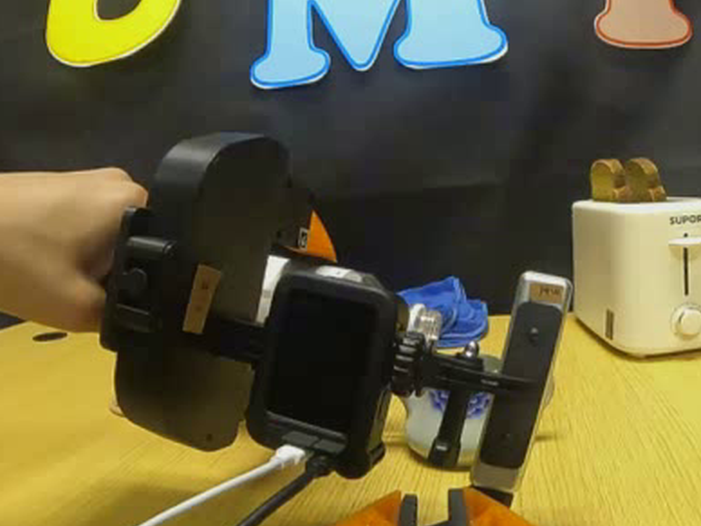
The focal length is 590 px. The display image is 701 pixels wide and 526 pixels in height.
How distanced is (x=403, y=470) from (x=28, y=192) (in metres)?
0.292

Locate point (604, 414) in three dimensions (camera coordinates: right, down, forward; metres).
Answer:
(0.190, 0.134, 0.397)

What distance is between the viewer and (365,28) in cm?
72.4

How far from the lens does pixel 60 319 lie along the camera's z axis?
0.214 metres

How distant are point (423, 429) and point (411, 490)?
5.0 cm

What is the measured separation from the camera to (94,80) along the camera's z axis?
0.800 m

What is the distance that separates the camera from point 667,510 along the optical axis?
25.3 cm

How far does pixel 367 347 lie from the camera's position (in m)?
0.183

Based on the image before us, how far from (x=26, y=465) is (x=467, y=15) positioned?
75.9 cm

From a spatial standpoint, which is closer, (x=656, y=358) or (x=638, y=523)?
(x=638, y=523)

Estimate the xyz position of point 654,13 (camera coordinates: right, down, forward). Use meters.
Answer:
(0.413, -0.396, 0.653)

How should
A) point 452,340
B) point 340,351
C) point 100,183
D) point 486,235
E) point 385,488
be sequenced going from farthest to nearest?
point 486,235
point 452,340
point 385,488
point 100,183
point 340,351

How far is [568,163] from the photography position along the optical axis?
706mm

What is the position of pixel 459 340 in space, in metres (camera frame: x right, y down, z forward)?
(0.122, 0.101, 0.641)

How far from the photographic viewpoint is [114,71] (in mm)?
794

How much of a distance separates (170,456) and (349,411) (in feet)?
0.910

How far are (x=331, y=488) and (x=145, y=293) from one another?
222mm

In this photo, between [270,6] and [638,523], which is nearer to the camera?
[638,523]

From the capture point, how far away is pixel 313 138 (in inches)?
29.93

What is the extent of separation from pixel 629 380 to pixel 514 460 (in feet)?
1.013

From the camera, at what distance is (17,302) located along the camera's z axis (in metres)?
0.209

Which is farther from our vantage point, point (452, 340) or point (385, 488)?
point (452, 340)

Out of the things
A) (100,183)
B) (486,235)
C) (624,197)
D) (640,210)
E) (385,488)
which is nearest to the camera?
(100,183)
